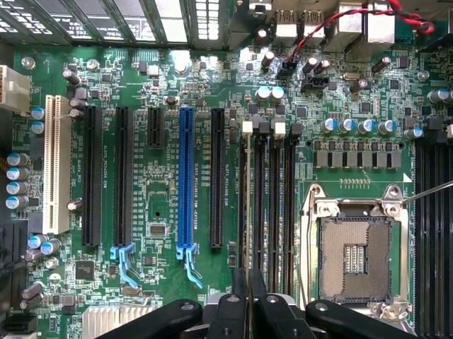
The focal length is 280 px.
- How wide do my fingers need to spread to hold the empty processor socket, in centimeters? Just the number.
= 4.8
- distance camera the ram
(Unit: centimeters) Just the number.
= 18.9
